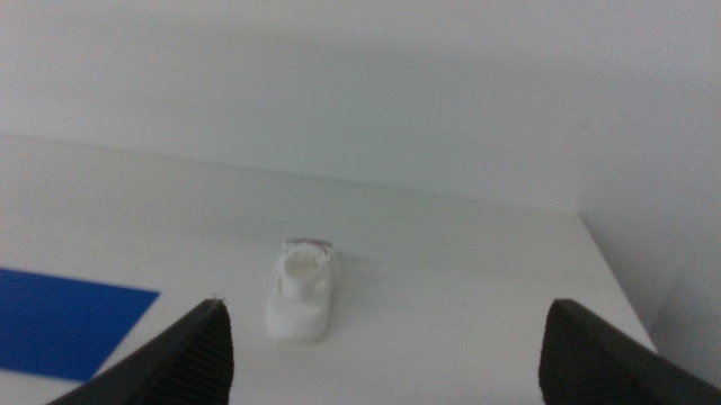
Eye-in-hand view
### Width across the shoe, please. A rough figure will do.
2 in

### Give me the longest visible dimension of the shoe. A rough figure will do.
3 in

